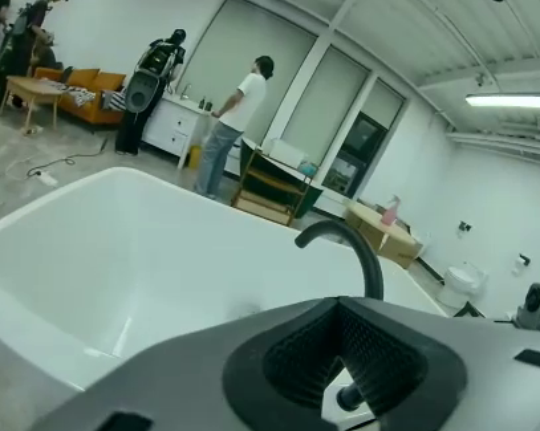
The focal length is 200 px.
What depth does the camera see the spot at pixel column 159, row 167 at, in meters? 2.31
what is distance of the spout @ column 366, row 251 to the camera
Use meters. 0.23
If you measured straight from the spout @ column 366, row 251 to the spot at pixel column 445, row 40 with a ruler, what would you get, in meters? 2.85
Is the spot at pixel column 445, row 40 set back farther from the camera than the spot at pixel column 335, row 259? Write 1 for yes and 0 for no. 1
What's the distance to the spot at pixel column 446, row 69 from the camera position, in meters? 1.60
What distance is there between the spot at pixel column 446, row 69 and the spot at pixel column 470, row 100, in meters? 0.58
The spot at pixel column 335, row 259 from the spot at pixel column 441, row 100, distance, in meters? 3.54
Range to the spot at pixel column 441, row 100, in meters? 2.22
